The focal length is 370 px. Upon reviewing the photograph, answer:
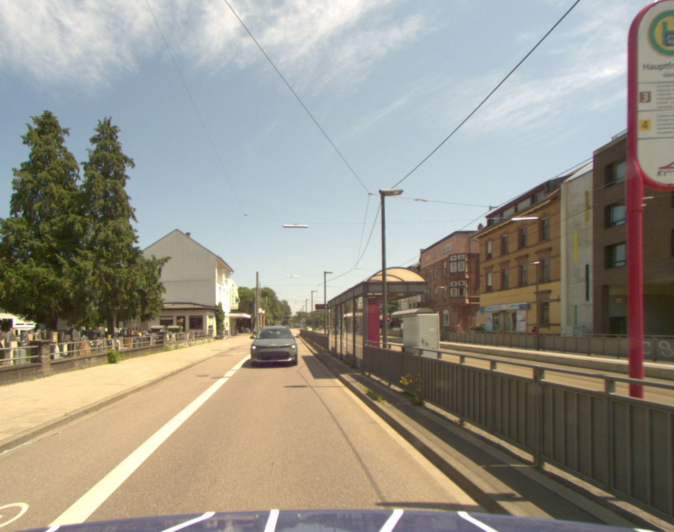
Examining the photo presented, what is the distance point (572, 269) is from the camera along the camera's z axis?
34031mm

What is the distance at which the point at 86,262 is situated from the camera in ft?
66.3

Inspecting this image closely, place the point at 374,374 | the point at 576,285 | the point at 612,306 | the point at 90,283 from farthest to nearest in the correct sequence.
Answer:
the point at 576,285
the point at 612,306
the point at 90,283
the point at 374,374

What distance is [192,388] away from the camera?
30.6ft

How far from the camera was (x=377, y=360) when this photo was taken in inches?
347

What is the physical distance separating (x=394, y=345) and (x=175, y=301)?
28.1 m

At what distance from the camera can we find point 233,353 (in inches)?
850

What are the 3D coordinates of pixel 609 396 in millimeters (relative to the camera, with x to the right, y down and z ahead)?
(6423, 3229, 9680)

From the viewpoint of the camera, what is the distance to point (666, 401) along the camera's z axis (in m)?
9.28

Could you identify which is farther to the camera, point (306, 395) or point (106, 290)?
point (106, 290)

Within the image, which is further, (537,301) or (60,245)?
(537,301)

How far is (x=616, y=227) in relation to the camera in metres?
30.0

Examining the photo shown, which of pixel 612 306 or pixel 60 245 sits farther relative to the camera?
pixel 612 306

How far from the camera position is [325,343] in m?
20.4

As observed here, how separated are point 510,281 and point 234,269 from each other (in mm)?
34909

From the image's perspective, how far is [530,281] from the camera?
3895cm

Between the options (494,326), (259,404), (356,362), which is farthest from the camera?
(494,326)

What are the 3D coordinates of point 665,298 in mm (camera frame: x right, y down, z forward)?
(23329, 2833, 31171)

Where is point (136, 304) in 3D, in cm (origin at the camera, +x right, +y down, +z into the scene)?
(-1372, 250, 2284)

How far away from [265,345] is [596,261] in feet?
92.6

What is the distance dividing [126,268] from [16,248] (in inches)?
264

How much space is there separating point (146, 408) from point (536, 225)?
39.4m

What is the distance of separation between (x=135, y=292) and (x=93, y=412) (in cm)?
2068
